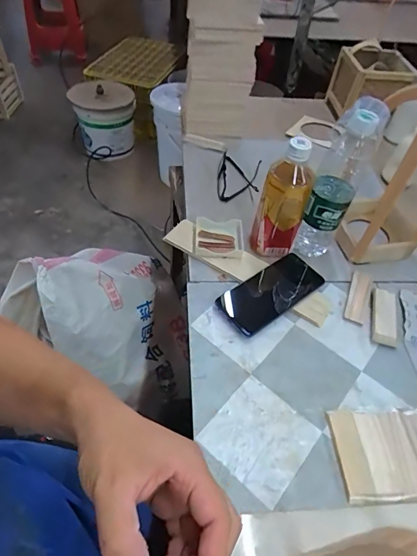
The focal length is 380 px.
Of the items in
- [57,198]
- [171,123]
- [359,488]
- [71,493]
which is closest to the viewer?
[359,488]

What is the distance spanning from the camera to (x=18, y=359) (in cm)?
33.8

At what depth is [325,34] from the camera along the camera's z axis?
1331 millimetres

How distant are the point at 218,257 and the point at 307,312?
15.7cm

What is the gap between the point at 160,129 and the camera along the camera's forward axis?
63.20 inches

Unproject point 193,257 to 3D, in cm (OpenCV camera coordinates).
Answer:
(-2.4, -3.2, 59.3)

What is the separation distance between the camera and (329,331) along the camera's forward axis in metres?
0.535

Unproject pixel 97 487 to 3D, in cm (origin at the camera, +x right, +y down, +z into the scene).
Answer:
(-7.2, 13.5, 24.2)

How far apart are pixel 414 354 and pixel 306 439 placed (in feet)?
0.666

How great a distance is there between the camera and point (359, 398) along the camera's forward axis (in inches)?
18.36

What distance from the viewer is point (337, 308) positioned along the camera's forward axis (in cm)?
55.6

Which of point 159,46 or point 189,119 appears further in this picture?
point 159,46

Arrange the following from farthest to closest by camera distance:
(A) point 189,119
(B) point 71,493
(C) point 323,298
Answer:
(A) point 189,119 → (C) point 323,298 → (B) point 71,493

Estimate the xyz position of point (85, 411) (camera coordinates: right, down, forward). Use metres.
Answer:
(-0.094, 0.102, 0.288)

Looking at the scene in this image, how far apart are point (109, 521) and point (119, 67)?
224.4 cm

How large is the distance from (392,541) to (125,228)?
153.6cm

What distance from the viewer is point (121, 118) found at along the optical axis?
180.3 cm

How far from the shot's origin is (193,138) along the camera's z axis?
2.654 feet

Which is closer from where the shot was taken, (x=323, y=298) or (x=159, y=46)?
(x=323, y=298)

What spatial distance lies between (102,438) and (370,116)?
0.459 meters

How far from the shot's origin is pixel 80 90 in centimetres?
177.1

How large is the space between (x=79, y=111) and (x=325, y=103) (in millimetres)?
1260

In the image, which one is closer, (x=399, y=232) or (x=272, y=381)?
(x=272, y=381)
